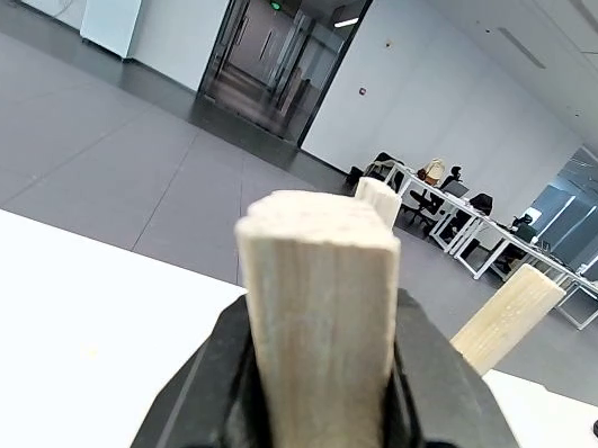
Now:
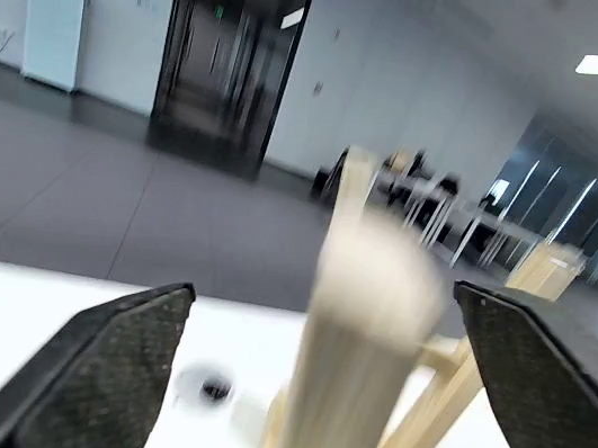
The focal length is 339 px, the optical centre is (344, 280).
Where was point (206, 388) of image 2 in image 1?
hidden
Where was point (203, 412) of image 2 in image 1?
hidden
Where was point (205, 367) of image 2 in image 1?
hidden
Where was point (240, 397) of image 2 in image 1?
hidden
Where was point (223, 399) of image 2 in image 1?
hidden
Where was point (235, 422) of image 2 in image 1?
hidden
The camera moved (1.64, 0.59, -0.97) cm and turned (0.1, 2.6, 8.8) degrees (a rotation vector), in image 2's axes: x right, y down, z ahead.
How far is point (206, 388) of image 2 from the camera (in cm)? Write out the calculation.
Match in image 1: hidden, so can't triangulate
Depth by eye ≈ 33.8 cm
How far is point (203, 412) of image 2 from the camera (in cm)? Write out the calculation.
Match in image 1: hidden, so can't triangulate
Depth by eye ≈ 31.5 cm
